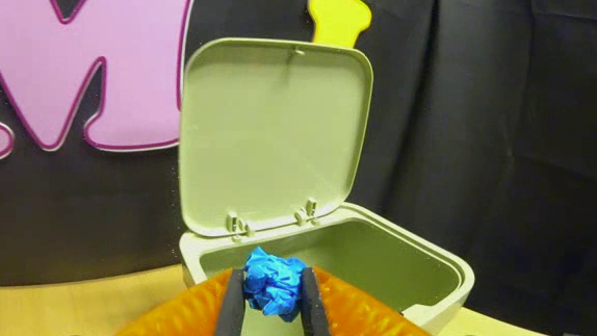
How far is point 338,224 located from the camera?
36.4cm

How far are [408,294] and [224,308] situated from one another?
25.7 centimetres

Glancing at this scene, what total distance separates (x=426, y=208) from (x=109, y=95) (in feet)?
2.607

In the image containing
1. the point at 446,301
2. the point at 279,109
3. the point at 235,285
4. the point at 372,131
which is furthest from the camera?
the point at 372,131

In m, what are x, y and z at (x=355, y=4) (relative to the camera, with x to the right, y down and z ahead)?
(0.104, -0.313, 0.502)

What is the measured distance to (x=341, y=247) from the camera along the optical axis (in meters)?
0.377

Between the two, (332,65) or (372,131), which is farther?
(372,131)

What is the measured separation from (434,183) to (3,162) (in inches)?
34.98

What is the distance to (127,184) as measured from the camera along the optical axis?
394 mm

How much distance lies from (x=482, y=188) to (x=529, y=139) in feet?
0.597

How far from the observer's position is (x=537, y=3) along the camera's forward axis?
0.574 m

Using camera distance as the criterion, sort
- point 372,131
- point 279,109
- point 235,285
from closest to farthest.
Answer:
point 235,285
point 279,109
point 372,131

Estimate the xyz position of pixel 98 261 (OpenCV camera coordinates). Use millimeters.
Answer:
(-294, 173, 422)

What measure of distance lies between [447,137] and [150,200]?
702 millimetres

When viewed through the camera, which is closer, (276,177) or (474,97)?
(276,177)

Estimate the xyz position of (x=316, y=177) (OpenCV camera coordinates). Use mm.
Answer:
(19, 11, 342)

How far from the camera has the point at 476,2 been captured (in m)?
0.674

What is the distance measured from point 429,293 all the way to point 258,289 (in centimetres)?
22.2

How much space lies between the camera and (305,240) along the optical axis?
1.165 ft

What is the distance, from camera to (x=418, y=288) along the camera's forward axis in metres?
0.297

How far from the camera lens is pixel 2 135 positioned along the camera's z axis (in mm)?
261

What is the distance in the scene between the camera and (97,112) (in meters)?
0.325

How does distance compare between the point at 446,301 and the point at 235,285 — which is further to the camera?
the point at 446,301
